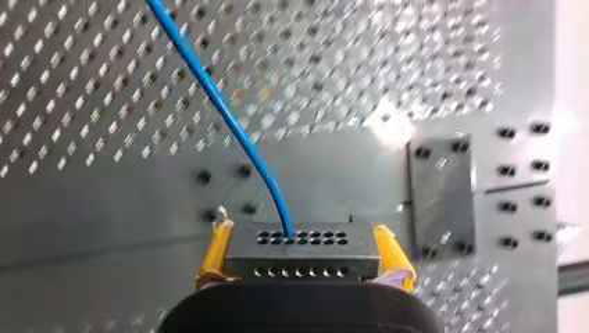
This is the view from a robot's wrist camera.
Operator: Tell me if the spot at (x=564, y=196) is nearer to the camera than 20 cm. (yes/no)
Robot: No.
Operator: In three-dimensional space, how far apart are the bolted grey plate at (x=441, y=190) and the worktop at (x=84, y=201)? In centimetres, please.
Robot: 27.3 cm.
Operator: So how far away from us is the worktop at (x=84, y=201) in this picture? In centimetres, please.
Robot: 31.0 cm.
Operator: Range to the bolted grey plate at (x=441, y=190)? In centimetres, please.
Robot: 33.4 cm.
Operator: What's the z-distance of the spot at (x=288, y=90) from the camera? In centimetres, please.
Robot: 31.6 cm.
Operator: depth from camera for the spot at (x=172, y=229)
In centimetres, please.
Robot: 32.1 cm.
